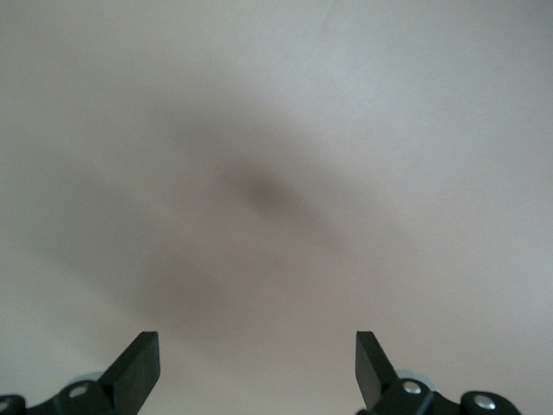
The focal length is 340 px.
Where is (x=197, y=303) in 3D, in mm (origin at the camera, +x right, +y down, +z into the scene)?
(-76, 85, 309)

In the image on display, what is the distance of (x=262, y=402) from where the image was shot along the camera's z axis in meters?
0.343

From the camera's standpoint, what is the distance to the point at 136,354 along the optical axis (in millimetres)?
130

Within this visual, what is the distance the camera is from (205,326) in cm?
31.7

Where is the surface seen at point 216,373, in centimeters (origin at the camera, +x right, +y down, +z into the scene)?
(-6.3, 16.2, 33.4)

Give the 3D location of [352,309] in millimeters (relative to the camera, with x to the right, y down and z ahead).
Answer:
(67, 89, 305)

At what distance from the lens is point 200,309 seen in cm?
31.1

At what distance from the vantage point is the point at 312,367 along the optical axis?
32.8 cm

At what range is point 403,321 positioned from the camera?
0.303m

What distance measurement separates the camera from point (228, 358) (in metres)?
0.329

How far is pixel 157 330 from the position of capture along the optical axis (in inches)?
12.45

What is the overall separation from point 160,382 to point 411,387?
30.4cm

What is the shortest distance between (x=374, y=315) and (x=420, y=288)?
0.047m

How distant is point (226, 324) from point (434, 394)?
241mm

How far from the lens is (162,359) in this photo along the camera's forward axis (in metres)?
0.325
